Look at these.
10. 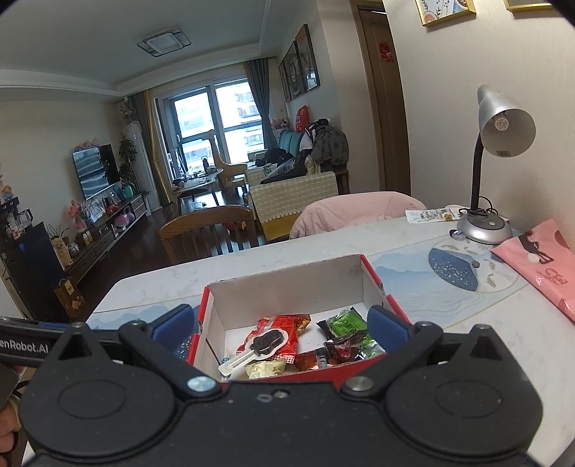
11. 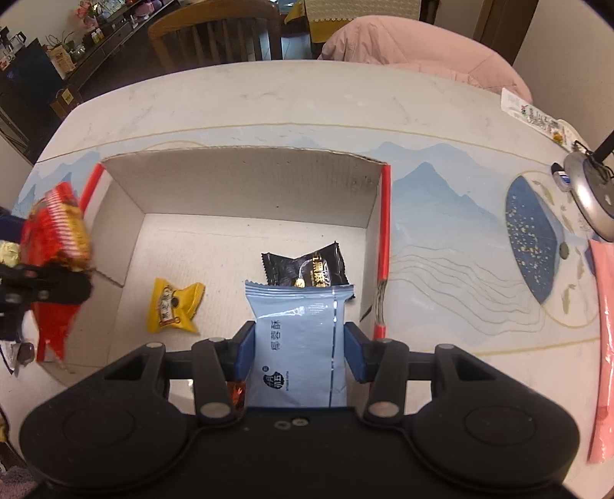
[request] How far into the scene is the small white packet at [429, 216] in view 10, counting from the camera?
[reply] Approx. 29.6 inches
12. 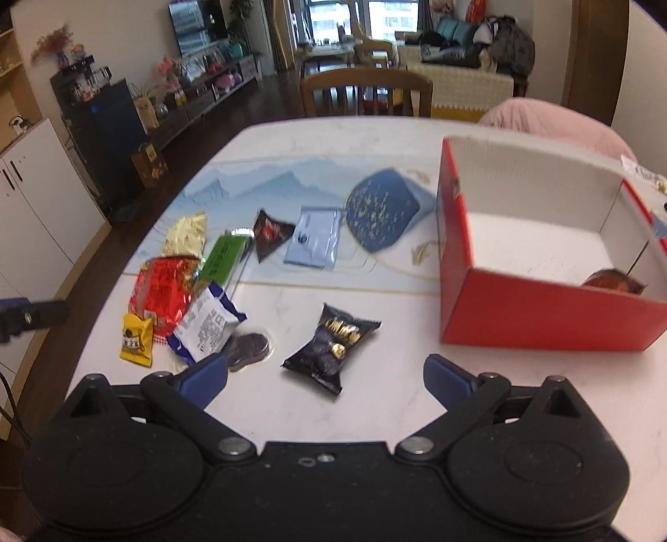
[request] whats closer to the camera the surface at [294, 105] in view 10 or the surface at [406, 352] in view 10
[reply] The surface at [406, 352] in view 10
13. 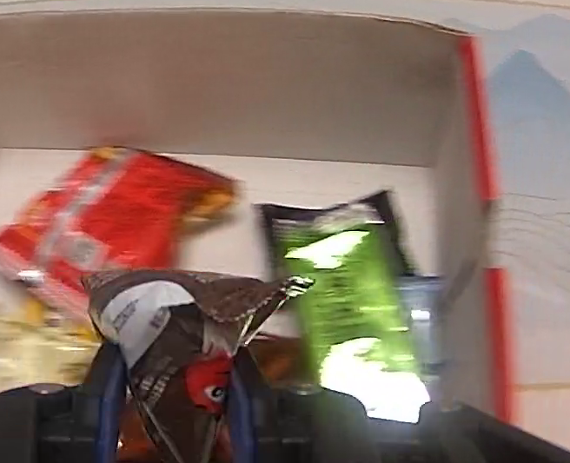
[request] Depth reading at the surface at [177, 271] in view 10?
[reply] Approx. 29.6 inches
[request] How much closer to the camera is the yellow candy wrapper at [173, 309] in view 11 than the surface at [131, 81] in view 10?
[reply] 128.1 inches
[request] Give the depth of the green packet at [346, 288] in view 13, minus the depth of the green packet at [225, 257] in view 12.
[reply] -2.7 inches
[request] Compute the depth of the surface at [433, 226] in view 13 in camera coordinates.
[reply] Approx. 14.1 inches
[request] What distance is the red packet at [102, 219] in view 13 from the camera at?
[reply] Approx. 12.4 inches
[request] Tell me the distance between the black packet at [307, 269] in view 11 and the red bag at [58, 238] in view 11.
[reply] Approx. 7.9 inches
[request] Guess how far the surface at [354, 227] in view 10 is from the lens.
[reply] Approx. 31.3 inches
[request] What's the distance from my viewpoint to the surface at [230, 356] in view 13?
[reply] Approx. 5.4 inches
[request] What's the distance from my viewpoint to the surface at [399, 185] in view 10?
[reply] Approx. 93.5 inches
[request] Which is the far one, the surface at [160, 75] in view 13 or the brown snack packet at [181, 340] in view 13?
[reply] The surface at [160, 75] in view 13
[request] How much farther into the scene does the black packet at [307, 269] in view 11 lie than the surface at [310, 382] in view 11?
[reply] Approx. 4.9 inches
